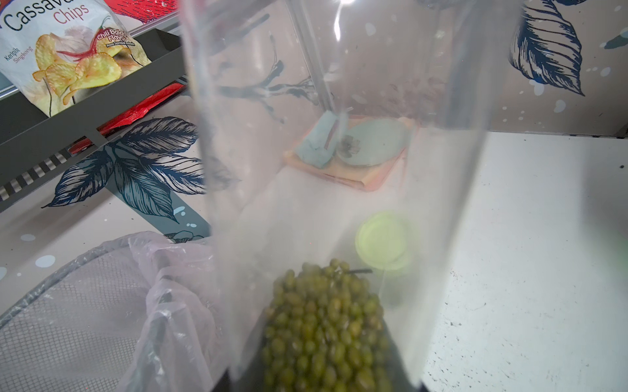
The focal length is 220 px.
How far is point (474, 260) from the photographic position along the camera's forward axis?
34.7cm

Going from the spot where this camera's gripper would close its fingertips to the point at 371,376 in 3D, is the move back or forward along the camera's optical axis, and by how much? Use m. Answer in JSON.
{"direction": "back", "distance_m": 0.035}

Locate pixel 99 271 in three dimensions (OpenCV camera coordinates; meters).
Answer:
(-0.223, 0.079, 0.230)

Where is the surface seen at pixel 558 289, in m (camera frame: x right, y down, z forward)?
(0.322, 0.121, 0.289)

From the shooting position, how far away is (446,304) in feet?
1.050

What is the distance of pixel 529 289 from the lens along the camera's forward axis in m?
0.300

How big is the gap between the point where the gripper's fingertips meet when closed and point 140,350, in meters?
0.107

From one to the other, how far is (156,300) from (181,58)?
368mm

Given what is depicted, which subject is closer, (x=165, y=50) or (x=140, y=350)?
(x=140, y=350)

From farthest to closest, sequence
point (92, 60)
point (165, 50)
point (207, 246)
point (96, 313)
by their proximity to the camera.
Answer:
point (165, 50)
point (92, 60)
point (96, 313)
point (207, 246)

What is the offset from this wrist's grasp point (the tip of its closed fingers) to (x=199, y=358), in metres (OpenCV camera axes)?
(-0.075, 0.053, 0.051)

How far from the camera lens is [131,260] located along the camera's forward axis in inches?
8.85

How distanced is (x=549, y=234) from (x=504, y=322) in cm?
15.5

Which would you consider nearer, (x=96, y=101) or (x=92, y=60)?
(x=96, y=101)

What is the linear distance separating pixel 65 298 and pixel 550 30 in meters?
0.822

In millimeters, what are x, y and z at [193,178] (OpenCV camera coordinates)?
(-315, -32, 583)

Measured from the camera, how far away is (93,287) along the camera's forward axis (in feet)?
0.772

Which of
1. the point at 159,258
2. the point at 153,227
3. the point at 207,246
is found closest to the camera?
the point at 159,258

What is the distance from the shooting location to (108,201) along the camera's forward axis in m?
0.469

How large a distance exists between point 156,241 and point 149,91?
272mm

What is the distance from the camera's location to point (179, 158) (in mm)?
550

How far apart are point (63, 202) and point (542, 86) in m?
0.992

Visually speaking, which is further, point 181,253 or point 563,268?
point 563,268

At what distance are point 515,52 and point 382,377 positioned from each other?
2.132 feet

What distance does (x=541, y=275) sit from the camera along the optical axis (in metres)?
0.304

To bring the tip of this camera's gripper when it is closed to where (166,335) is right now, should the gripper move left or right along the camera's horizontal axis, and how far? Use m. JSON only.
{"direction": "left", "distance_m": 0.089}

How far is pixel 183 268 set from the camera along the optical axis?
179 mm
